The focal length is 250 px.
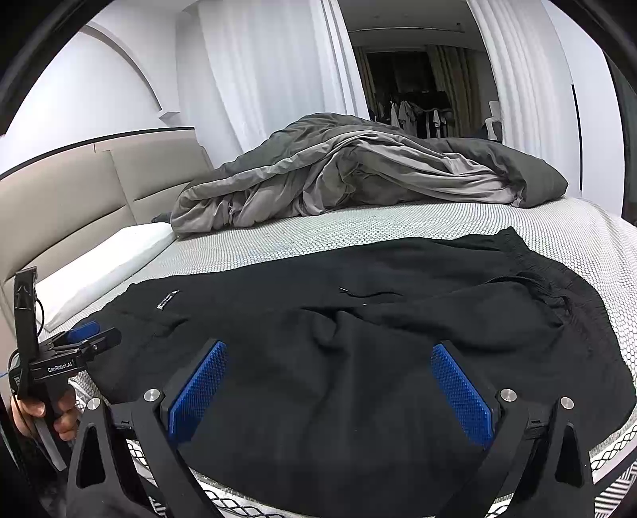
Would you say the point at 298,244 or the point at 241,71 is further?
the point at 241,71

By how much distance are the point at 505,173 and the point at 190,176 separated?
2.31m

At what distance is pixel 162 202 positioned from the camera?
1513mm

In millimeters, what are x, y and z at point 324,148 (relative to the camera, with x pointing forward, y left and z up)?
(729, 9, 402)

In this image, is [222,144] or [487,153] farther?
[222,144]

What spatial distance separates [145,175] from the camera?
4.469 ft

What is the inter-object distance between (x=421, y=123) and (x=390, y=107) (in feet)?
1.81

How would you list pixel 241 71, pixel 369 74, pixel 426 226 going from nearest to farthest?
pixel 426 226 < pixel 241 71 < pixel 369 74

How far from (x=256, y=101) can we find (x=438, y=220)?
6.440 ft

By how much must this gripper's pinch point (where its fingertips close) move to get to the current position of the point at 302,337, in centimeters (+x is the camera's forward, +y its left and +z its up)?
(11.5, 2.6, -2.9)

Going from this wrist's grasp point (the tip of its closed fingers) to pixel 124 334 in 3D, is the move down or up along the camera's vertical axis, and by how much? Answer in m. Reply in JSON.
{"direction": "down", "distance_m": 0.065}

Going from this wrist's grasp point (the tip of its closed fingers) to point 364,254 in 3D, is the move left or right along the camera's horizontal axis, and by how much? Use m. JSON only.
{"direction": "right", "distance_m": 0.067}

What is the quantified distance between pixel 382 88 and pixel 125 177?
350.1 centimetres

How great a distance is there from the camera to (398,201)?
881 millimetres

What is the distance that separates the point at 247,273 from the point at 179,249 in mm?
552

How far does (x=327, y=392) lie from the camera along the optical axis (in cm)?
17.8

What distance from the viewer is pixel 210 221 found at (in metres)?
0.86

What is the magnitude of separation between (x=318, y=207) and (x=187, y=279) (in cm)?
54.0

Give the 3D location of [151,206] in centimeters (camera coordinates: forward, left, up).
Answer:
(140.1, 127.0, 48.1)

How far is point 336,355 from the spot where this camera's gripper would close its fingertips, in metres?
0.09

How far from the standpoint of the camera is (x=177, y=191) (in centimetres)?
169.0

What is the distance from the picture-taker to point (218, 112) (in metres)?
1.79

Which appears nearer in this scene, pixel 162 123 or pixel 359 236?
pixel 359 236

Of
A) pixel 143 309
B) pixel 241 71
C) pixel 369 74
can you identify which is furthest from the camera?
pixel 369 74

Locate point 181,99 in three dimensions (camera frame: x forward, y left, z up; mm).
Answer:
(1727, 1497, 1780)

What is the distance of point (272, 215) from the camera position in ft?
2.86

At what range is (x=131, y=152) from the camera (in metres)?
1.21
